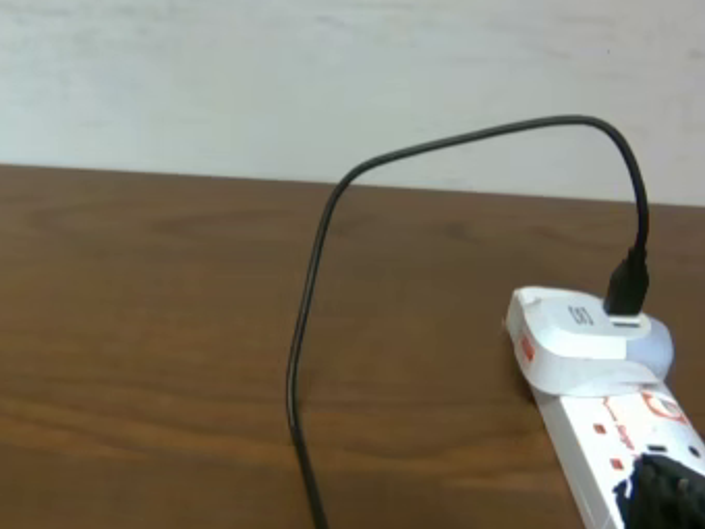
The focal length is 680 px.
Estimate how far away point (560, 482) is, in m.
0.316
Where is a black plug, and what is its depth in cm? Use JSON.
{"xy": [625, 295], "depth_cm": 34.8}
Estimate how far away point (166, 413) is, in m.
0.351
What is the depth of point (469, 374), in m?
0.384
